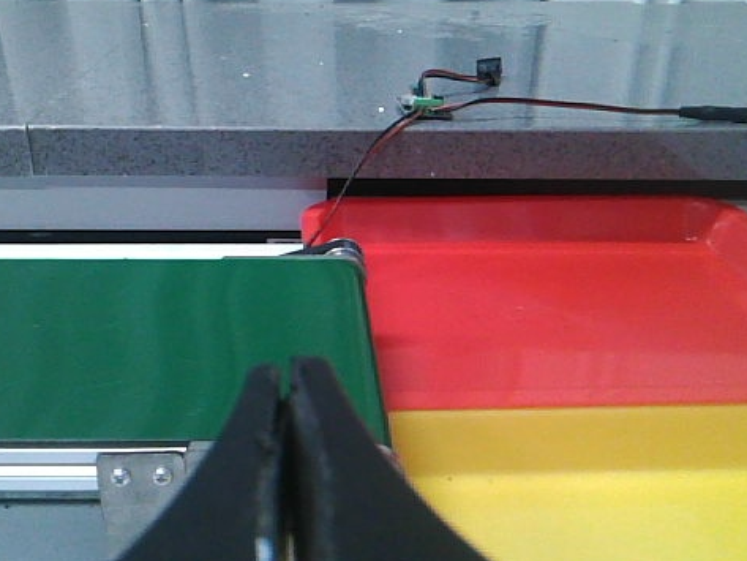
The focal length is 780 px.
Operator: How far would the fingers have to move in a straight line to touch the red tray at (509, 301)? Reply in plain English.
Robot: Measured from the fingertips, the red tray at (509, 301) is 42.6 centimetres away.
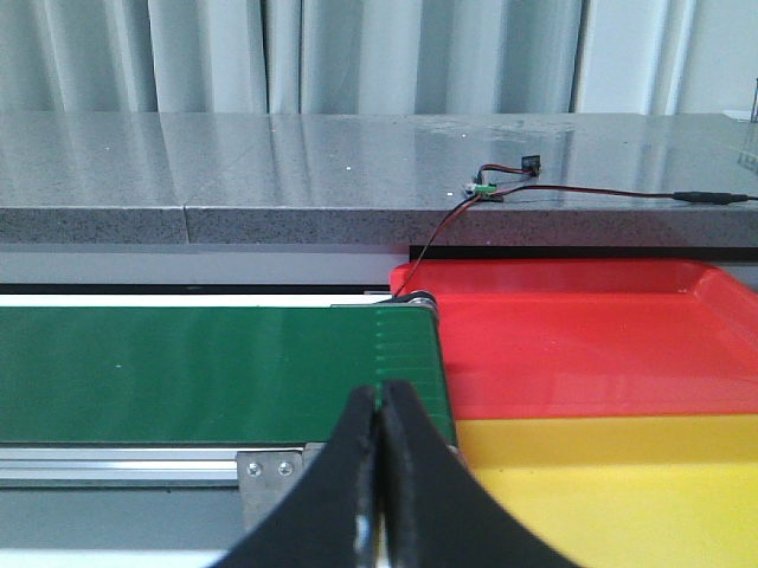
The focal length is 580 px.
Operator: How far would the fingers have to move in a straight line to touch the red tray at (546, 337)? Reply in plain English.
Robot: Measured from the fingertips, the red tray at (546, 337) is 42.6 centimetres away.
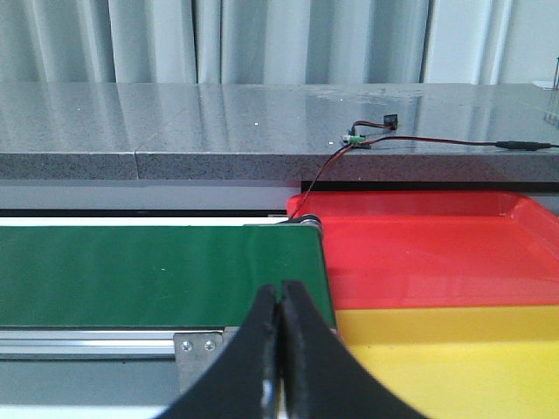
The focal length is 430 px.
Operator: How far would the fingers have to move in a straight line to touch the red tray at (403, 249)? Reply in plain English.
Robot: Measured from the fingertips, the red tray at (403, 249) is 42.5 centimetres away.
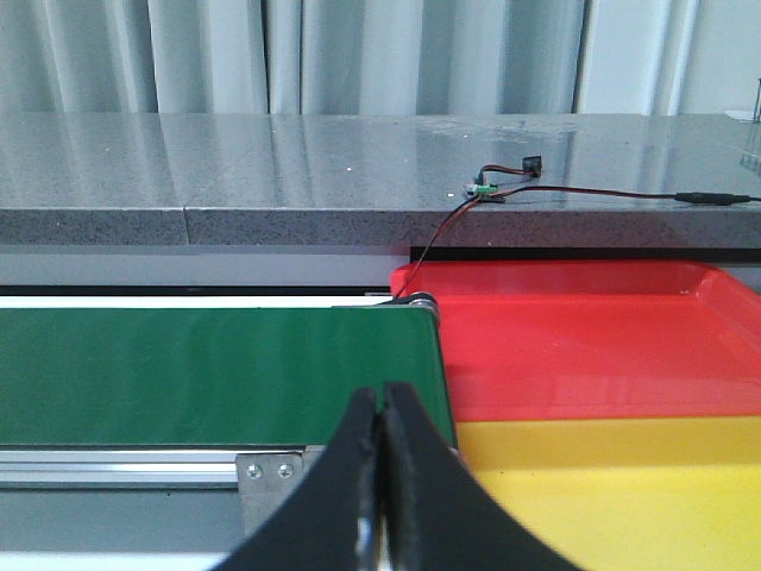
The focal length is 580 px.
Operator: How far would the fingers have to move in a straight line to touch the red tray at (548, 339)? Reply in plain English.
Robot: Measured from the fingertips, the red tray at (548, 339) is 42.5 centimetres away.
